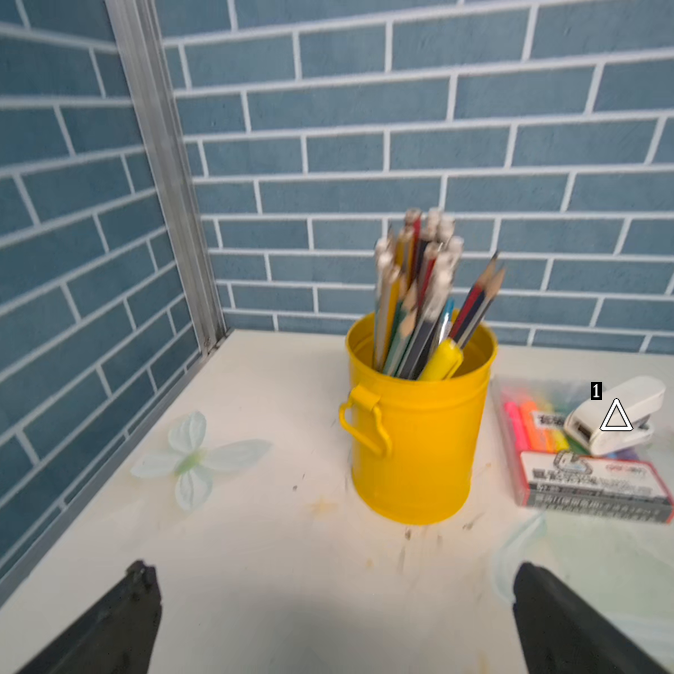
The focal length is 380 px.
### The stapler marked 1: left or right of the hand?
In the photo, the stapler marked 1 is found to the right of the gripper.

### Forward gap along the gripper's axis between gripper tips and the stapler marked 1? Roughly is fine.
Depth-wise, along the approach, the stapler marked 1 lies in front of the fingers by 16 cm.

